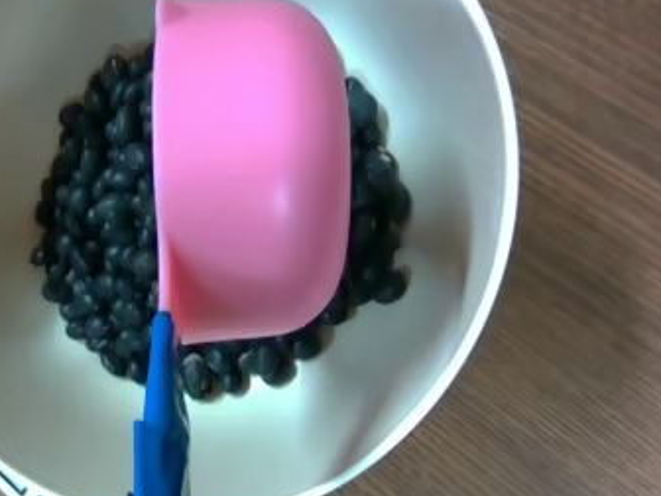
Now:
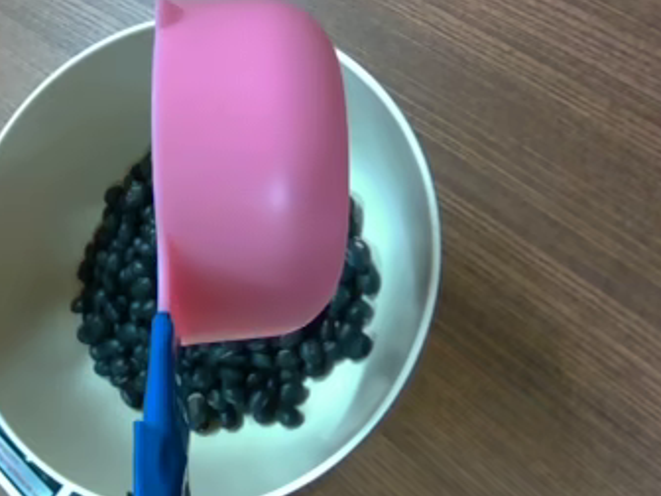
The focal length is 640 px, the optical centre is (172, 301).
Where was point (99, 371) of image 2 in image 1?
[72, 333]
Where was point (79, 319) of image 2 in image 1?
[42, 274]
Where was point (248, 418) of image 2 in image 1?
[256, 379]
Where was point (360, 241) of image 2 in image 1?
[386, 153]
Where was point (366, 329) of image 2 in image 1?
[396, 265]
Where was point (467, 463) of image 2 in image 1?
[514, 409]
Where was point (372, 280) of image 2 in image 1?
[402, 204]
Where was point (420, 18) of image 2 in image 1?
out of view
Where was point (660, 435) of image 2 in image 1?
out of view
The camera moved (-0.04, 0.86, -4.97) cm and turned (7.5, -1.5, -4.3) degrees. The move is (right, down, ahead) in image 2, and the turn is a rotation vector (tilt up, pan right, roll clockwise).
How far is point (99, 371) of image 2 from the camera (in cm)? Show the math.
In image 1: (72, 333)
Lens distortion: small
With the camera's turn undone = (72, 333) rotated by (-7.5, 1.5, 4.3) degrees = (82, 411)
Parallax in y = 411 − 371 = 40 px
Pixels from centre = 411 − 301 = 110 px
Depth = (focal length × move down − pixels from centre × move ahead) ÷ parallax = (640 × 0.86 − 110 × (-4.97)) ÷ 40 = (550.4 − (-546.7)) ÷ 40 = 1097.1 ÷ 40 = 27.4 cm
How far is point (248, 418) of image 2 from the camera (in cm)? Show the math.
In image 1: (256, 379)
Lens distortion: small
With the camera's turn undone = (256, 379) rotated by (-7.5, 1.5, 4.3) degrees = (266, 473)
Parallax in y = 473 − 418 = 55 px
Pixels from centre = 473 − 301 = 172 px
Depth = (focal length × move down − pixels from centre × move ahead) ÷ parallax = (640 × 0.86 − 172 × (-4.97)) ÷ 55 = (550.4 − (-854.84)) ÷ 55 = 1405.24 ÷ 55 = 25.5 cm
